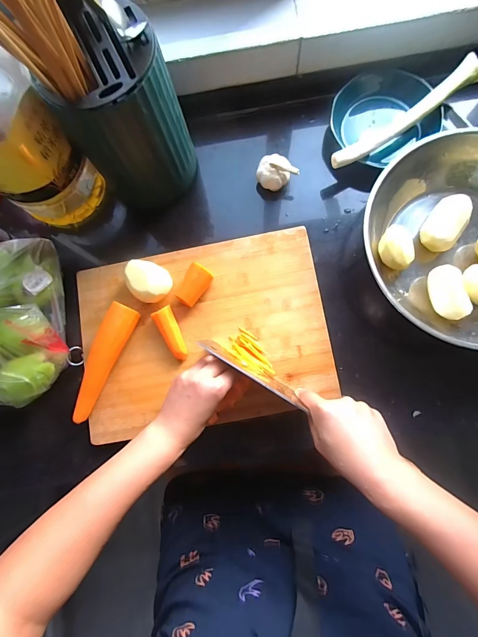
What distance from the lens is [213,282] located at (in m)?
0.494

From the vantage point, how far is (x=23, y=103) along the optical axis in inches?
14.51

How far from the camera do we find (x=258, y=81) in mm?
524

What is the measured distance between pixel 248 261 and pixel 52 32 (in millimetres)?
332

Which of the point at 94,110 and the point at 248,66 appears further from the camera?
the point at 248,66

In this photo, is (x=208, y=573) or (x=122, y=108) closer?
(x=122, y=108)

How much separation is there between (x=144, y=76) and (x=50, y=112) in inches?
5.63

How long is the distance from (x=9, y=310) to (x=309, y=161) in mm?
529

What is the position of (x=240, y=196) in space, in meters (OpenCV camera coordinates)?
(0.002, -0.207, 0.544)

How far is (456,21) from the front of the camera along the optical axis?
48.0 centimetres

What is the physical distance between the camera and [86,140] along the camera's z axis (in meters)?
0.408

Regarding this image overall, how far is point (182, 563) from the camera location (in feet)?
1.553

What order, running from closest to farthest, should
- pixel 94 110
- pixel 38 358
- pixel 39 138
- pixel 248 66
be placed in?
pixel 94 110 → pixel 39 138 → pixel 38 358 → pixel 248 66

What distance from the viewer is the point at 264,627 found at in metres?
0.337

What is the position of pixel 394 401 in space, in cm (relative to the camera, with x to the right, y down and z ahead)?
(22.8, 12.2, 47.2)

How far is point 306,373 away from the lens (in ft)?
1.541

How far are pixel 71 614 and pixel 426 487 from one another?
1.258 meters

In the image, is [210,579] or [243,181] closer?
[210,579]

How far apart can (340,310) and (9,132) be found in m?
0.491

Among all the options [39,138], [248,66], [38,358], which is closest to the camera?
[39,138]

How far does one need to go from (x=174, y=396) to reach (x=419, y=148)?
476 millimetres

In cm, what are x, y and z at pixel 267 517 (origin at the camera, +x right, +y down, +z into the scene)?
(4.7, 32.2, 52.0)

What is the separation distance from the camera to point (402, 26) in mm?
488
